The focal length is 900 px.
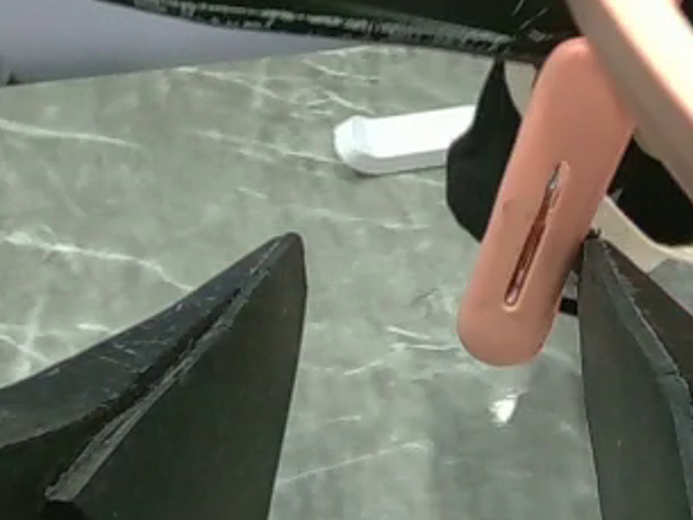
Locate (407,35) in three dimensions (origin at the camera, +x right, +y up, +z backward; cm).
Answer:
(1.0, 3.9, -15.1)

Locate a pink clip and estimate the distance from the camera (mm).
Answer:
[525, 216], 139 mm

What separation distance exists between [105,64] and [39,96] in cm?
5.1

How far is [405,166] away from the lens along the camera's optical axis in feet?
1.808

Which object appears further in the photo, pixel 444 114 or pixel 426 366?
pixel 444 114

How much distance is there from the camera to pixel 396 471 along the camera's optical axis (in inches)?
18.35

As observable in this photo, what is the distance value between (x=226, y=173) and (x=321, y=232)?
7.8 cm

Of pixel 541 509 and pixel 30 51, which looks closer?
pixel 541 509

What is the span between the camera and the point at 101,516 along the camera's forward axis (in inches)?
2.97

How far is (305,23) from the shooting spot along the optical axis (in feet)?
0.491

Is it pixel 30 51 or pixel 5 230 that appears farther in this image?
pixel 30 51

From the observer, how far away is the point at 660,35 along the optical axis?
102 millimetres

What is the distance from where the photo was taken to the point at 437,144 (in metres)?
0.541

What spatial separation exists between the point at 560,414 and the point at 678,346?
15.22 inches

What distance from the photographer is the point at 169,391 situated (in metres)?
0.089

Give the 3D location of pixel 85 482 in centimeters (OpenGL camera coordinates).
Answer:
(-1.9, -1.6, -7.2)

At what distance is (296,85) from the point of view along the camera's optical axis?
60.1 cm

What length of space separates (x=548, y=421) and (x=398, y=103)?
23.0 centimetres
